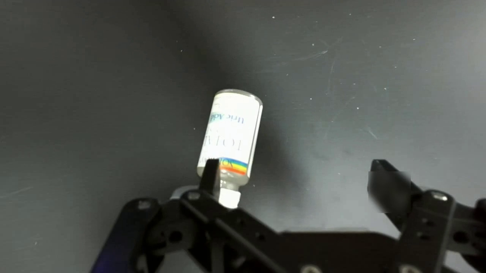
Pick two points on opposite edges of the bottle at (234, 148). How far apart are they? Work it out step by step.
Real size ≈ 4.8 cm
Opposite edges: (203, 141), (253, 153)
Apparent size = √((253 - 203)² + (153 - 141)²) = 51 px
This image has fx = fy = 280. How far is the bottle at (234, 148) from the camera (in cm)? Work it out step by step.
Distance = focal length × real size / apparent size = 280 × 4.8 / 51 = 26.4 cm
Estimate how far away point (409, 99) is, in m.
0.335
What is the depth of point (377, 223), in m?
0.293
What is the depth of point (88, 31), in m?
0.311
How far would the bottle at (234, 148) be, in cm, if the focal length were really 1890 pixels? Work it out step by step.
Distance = focal length × real size / apparent size = 1890 × 4.8 / 51 = 177.9 cm
